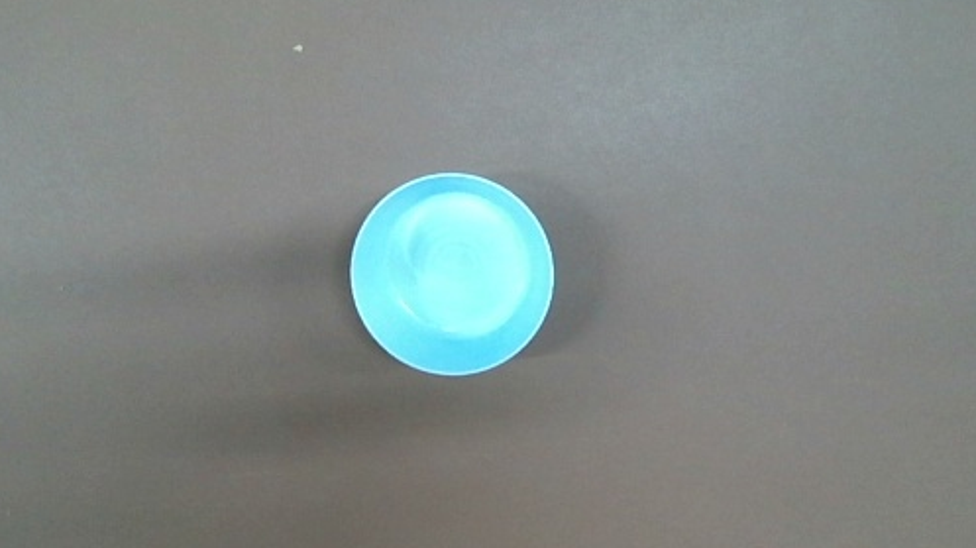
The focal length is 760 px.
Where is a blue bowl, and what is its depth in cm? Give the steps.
Location: (452, 274)
Endpoints: (452, 173), (452, 374)
Size in the image = 374 − 173 = 201 px
True size ≈ 12.0 cm
Depth = focal length × true size ÷ size in the image = 760 × 12.0 ÷ 201 = 45.4 cm
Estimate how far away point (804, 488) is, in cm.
51.8
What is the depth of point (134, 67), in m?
0.464
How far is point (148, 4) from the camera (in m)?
0.455
